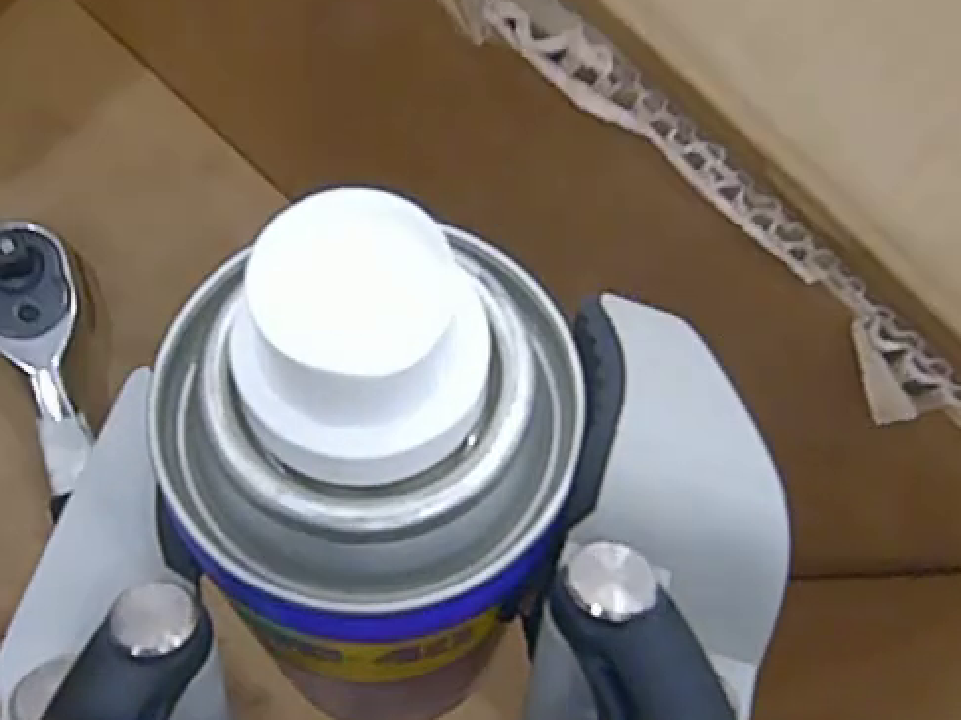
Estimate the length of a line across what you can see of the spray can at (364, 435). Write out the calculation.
Actual size ≈ 4.3 cm
Edge pixels: (248, 622), (485, 243)
Size in pixels = √((485 − 248)² + (622 − 243)²) = 447 px
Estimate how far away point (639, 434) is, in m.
0.09
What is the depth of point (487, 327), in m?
0.09
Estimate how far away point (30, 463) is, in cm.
27.5
